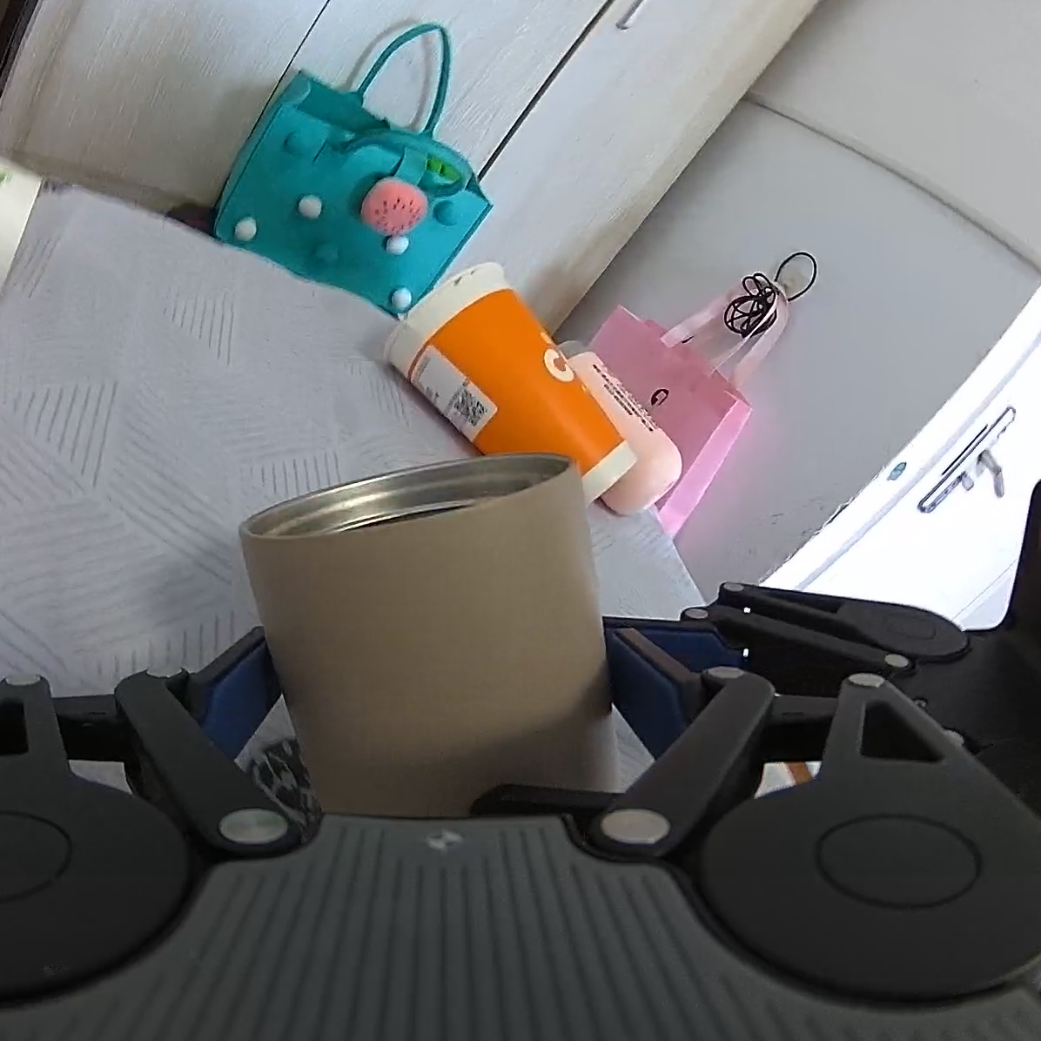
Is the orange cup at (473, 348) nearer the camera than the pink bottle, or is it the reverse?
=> the orange cup
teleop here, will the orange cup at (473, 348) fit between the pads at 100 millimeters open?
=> yep
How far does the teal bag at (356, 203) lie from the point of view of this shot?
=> 691 millimeters
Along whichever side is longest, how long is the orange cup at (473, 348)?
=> 135 millimeters
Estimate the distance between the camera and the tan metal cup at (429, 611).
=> 103 millimeters
